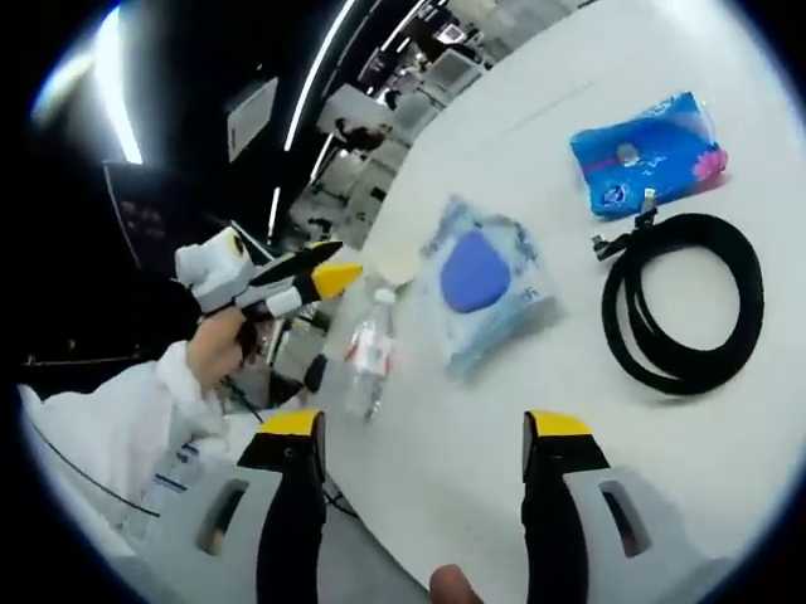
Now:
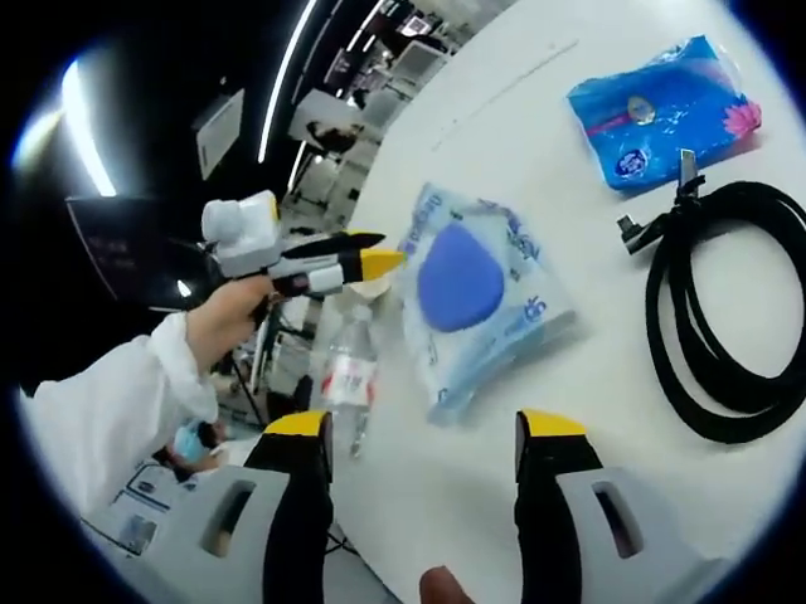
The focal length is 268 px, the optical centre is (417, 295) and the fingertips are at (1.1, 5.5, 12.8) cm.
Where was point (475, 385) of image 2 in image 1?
[481, 350]
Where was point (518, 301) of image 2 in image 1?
[518, 291]
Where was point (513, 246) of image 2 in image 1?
[519, 251]
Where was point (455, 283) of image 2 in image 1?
[471, 276]
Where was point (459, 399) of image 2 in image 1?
[467, 358]
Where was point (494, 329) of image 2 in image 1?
[498, 311]
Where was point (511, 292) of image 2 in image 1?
[514, 285]
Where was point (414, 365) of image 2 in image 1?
[433, 336]
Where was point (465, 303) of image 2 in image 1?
[478, 292]
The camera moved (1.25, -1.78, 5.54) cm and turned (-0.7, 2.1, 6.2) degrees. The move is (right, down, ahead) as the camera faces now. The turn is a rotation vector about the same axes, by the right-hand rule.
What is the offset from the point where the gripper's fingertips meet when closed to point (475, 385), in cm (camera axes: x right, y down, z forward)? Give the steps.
Match in image 1: (481, 350)
Lens distortion: too large to triangulate
Depth ≈ 13.5 cm
Right of the camera ≈ 3.1 cm
Down from the camera ≈ 4.9 cm
From the fingertips = (right, down, depth) - fingertips = (3.1, 4.9, 13.5) - (1.1, 5.5, 12.8) = (2.0, -0.6, 0.7) cm
Between the fingers? maybe
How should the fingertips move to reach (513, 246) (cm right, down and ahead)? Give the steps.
Match in image 1: (519, 251)
Lens distortion: too large to triangulate
Depth ≈ 16.6 cm
Right of the camera ≈ 6.3 cm
Down from the camera ≈ -3.2 cm
From the fingertips = (right, down, depth) - fingertips = (6.3, -3.2, 16.6) - (1.1, 5.5, 12.8) = (5.2, -8.7, 3.8) cm
Between the fingers? no
